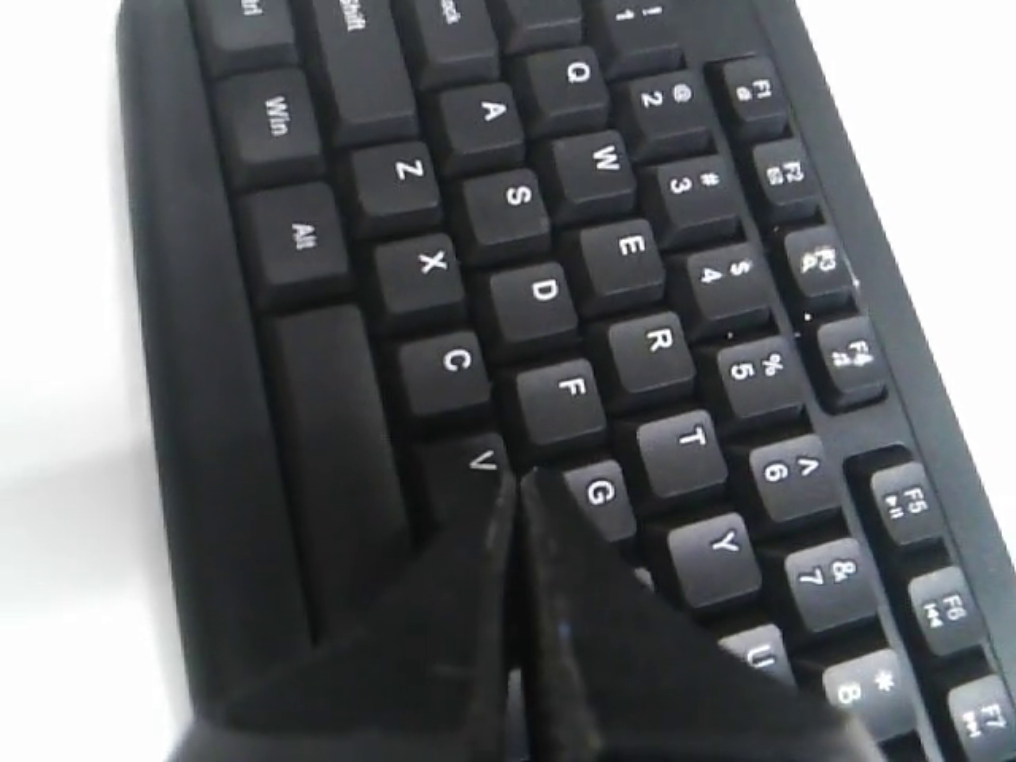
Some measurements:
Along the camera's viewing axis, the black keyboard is 14.2 centimetres out.
